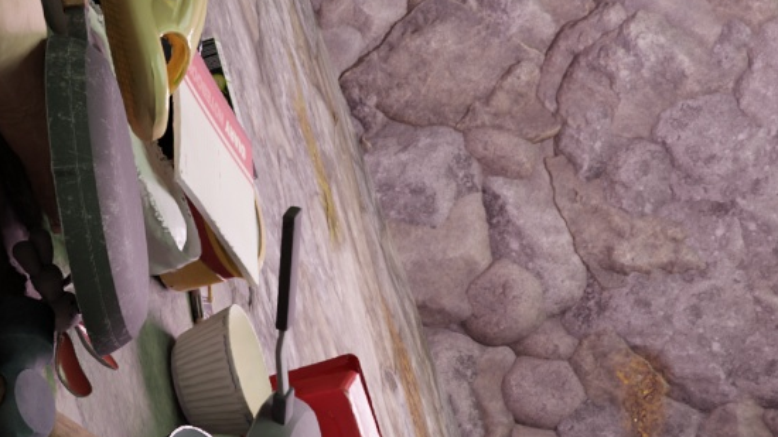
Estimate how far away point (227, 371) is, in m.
1.100
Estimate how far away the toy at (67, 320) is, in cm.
85.9
